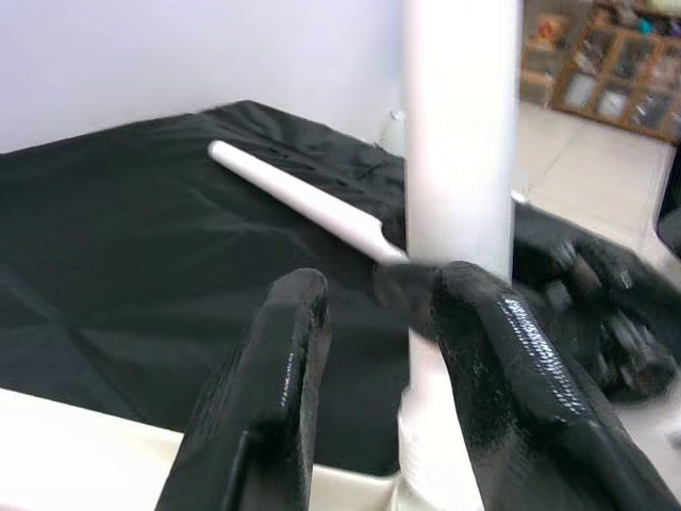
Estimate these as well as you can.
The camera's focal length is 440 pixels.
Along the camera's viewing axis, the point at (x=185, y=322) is 31.2 cm out.
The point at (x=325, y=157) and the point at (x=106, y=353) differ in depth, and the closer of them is the point at (x=106, y=353).
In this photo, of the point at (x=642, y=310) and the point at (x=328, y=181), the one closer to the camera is the point at (x=642, y=310).
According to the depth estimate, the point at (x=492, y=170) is 12.4 cm from the camera.
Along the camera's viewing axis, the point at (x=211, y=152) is 52.5 cm out.
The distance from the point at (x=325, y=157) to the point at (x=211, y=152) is 15.0 cm.
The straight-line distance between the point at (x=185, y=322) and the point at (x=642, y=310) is 27.7 cm.
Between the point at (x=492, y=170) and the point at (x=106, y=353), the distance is 27.0 cm.
